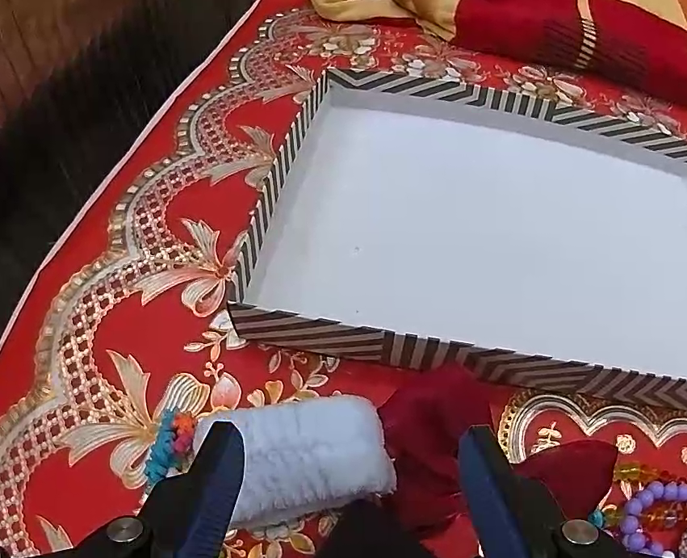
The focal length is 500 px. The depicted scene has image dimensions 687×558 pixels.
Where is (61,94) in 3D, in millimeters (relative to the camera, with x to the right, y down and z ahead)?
(-275, -187, 410)

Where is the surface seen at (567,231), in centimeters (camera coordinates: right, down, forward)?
(15.1, -3.4, 31.2)

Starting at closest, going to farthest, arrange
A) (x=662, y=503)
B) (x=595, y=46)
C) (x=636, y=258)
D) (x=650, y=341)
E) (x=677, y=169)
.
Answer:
(x=662, y=503) → (x=650, y=341) → (x=636, y=258) → (x=677, y=169) → (x=595, y=46)

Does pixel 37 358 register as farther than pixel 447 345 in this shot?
Yes

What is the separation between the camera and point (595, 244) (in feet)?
1.00

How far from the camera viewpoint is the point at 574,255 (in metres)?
0.30

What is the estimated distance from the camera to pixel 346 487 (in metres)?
0.19

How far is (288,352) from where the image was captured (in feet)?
0.86

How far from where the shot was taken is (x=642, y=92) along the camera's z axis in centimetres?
43.9

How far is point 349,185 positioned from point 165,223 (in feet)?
0.42

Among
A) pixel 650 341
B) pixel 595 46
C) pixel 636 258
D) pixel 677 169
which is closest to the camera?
pixel 650 341

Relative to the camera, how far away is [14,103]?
1.154ft

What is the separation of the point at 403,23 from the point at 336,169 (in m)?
0.26

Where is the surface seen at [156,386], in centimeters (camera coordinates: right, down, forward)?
(-10.2, 5.7, 25.2)

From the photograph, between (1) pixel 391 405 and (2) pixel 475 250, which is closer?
(1) pixel 391 405

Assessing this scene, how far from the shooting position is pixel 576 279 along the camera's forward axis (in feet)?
0.95

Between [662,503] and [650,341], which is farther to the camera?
[650,341]

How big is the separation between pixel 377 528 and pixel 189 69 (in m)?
0.63

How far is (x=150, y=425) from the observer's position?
0.780ft

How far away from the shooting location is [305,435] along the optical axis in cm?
19.4

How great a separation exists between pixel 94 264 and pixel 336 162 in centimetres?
18.2

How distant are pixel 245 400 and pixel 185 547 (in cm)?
17.6

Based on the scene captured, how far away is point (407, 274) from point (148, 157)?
22.6 centimetres
